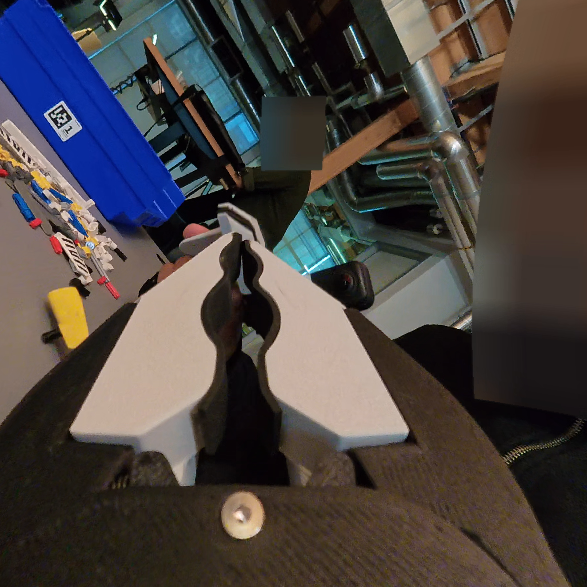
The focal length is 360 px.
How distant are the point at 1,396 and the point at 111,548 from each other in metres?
0.117

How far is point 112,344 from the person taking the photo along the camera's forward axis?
0.079 metres

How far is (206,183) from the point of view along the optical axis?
126.20 inches

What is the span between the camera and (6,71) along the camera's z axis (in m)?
0.378

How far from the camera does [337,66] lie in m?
4.108

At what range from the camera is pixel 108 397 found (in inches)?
2.68

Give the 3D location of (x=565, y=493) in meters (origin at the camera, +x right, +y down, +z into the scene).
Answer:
(0.161, 0.119, 0.250)

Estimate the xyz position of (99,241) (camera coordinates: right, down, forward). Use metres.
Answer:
(-0.194, -0.053, 0.330)

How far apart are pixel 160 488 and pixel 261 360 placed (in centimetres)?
3.6

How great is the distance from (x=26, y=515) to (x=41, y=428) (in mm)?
15

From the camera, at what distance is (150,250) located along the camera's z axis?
57.8 cm

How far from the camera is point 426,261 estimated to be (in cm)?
355.8

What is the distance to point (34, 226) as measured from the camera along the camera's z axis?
0.744ft

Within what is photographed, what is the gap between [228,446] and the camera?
0.317 m

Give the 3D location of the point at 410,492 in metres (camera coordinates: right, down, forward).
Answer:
(0.018, 0.031, 0.062)
